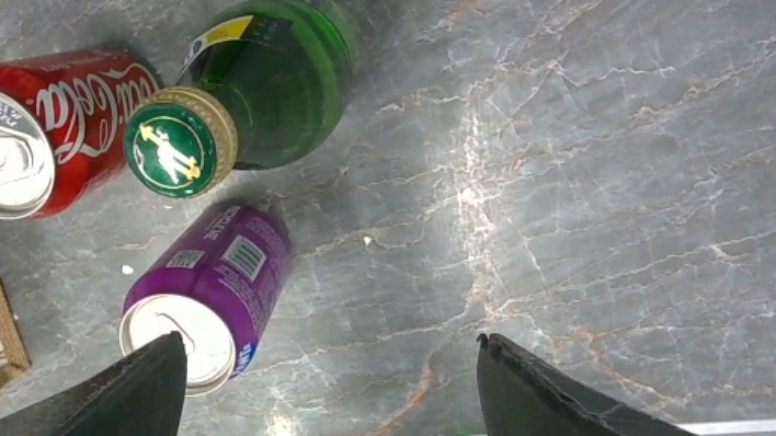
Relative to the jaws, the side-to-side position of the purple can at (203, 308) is 55 mm to the left.
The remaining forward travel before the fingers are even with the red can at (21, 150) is 107 mm.
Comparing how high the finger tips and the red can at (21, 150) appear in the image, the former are lower.
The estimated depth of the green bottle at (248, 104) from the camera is 176 mm.
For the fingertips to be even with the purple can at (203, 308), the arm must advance 72 mm.
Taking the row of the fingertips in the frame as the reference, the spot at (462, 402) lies below it.
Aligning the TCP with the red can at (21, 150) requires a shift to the left.
